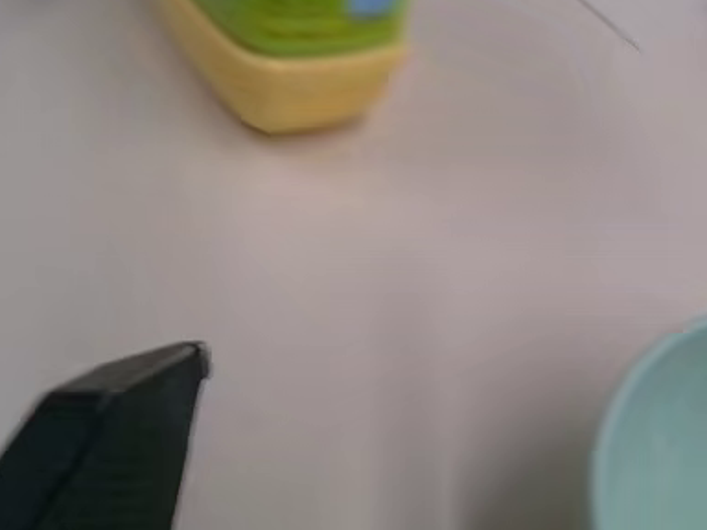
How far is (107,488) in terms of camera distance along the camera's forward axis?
0.07 m

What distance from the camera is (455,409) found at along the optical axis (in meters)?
0.19

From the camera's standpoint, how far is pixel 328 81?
0.23 metres

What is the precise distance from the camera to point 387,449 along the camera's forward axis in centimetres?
18.1

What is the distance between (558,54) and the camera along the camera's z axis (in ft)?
1.04

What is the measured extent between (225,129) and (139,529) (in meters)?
0.18

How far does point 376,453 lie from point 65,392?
11.4 cm

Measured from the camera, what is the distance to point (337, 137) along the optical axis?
25.1 cm

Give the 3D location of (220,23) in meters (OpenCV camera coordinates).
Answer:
(-0.038, -0.071, 0.222)

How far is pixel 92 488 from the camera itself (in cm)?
6.9

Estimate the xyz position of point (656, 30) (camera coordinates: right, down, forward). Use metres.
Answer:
(0.148, -0.116, 0.347)

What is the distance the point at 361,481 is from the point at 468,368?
0.146ft

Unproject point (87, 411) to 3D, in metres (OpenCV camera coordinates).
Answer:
(-0.026, 0.014, 0.073)

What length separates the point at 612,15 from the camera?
1.141 ft

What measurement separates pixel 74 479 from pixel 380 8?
185 millimetres

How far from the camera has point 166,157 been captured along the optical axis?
0.24m

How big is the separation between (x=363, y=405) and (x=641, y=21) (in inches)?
10.43
